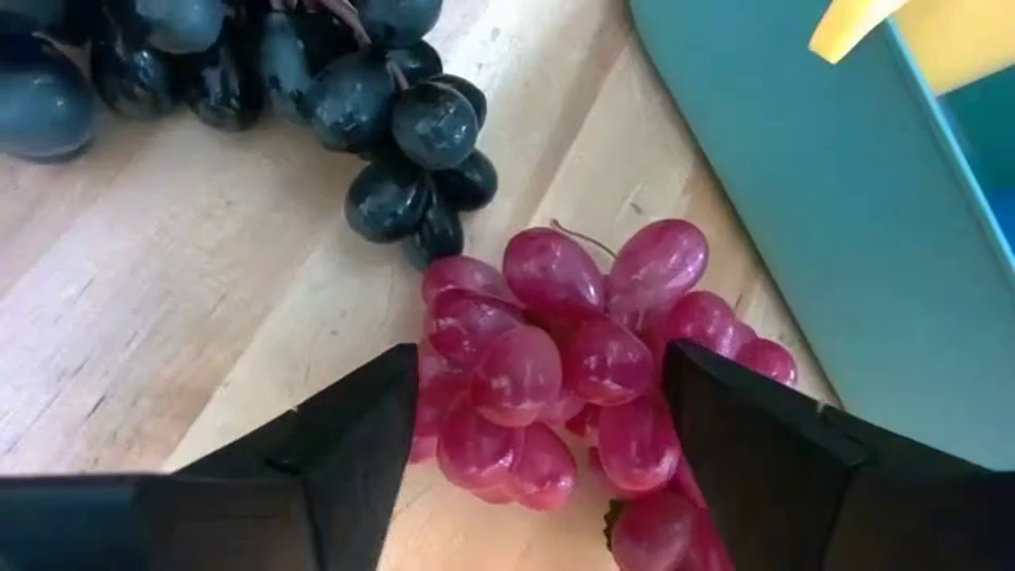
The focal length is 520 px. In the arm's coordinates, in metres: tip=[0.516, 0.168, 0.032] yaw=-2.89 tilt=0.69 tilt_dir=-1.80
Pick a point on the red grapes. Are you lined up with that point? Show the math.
Red grapes: at (589, 357)
Spot straight below the gripper: (555, 369)
Error right in the picture ~ 0.000 m
Error up in the picture ~ 0.001 m
Picture right, in the arm's axes = (cos(yaw), sin(yaw)) = (cos(-2.89), sin(-2.89)) = (-0.969, -0.249)
Picture up, in the arm's axes = (-sin(yaw), cos(yaw)) = (0.249, -0.969)
Move = error right * picture right + error up * picture up = 0.000 * (-0.969, -0.249) + 0.001 * (0.249, -0.969) = (0.000, -0.001) m
Target = tip + move = (0.516, 0.168) + (0.000, -0.001) = (0.516, 0.167) m
Length of the move = sqrt(0.000**2 + (-0.001)**2) = 0.001 m
Lined up (within 0.02 m)? 0.001 < 0.02, so yes
